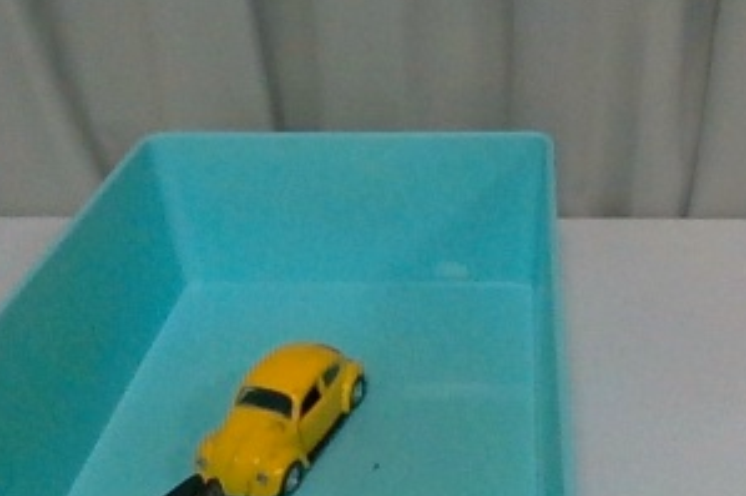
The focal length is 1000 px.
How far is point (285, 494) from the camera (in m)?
0.46
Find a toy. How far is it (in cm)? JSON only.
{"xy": [300, 392], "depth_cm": 45.4}
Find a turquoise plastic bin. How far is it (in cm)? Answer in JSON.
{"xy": [133, 300], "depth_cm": 54.5}
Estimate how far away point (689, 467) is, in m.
0.49
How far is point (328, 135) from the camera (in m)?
0.56
